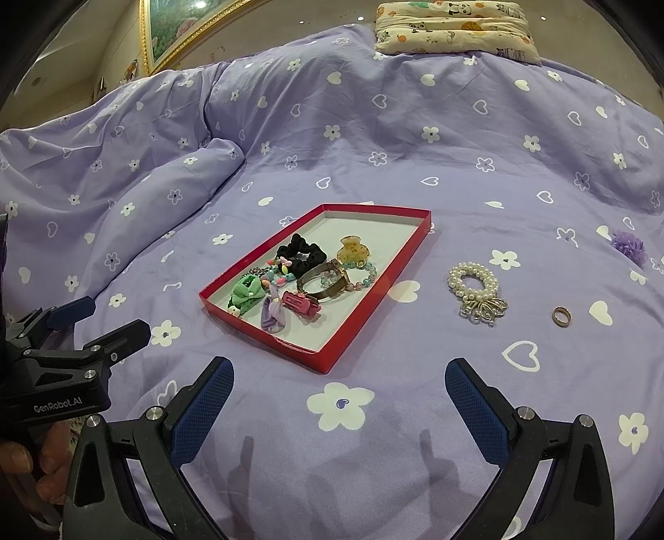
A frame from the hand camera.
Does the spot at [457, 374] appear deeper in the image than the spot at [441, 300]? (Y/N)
N
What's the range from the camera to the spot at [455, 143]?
Around 470 mm.
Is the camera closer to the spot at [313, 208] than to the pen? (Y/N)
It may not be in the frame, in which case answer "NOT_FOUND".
NOT_FOUND
